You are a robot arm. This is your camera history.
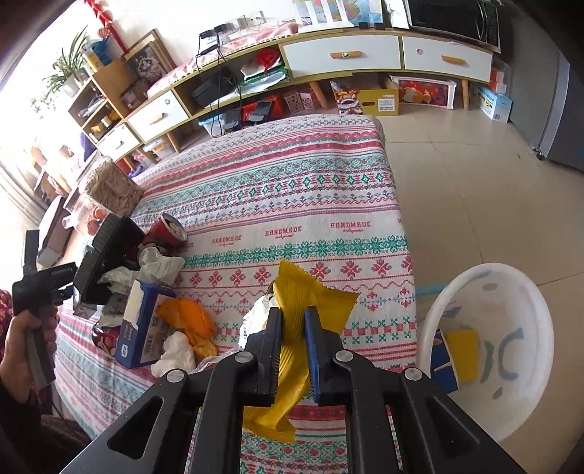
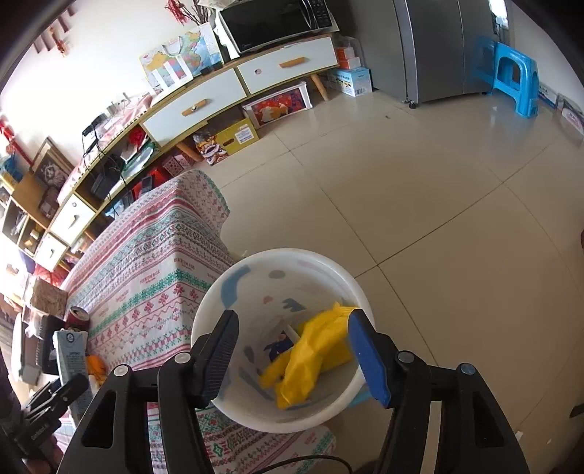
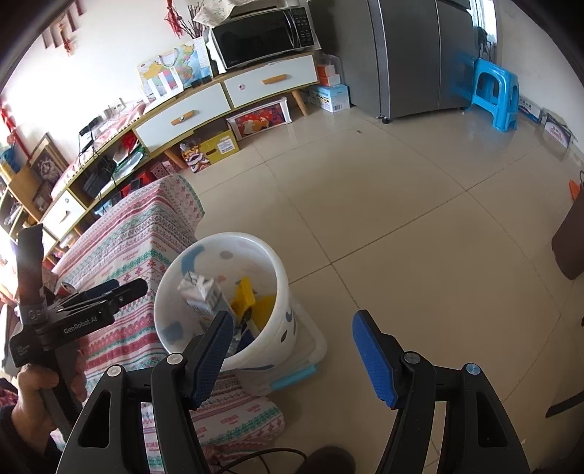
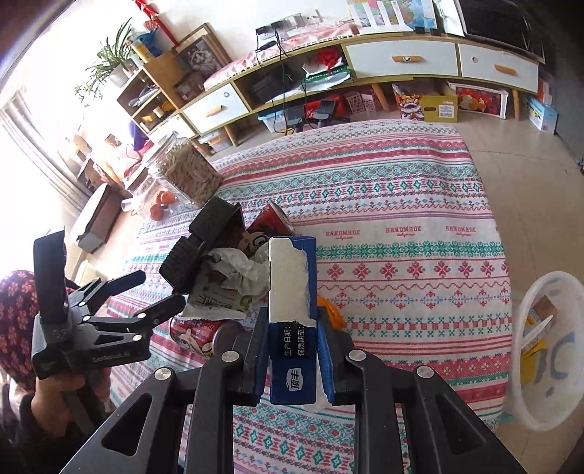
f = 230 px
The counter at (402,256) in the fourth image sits 0.21 meters from the camera.
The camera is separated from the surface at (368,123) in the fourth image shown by 0.33 meters.
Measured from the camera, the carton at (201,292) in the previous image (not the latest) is 0.27 meters away.
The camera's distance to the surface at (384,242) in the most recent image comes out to 0.23 meters.
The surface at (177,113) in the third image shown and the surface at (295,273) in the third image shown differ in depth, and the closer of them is the surface at (295,273) in the third image shown.
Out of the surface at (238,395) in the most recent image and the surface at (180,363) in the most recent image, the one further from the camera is the surface at (180,363) in the most recent image.
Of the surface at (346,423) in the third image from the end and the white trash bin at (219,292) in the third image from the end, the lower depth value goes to the white trash bin at (219,292) in the third image from the end.
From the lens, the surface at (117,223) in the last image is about 1.76 meters away.
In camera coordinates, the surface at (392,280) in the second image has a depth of 0.49 meters.
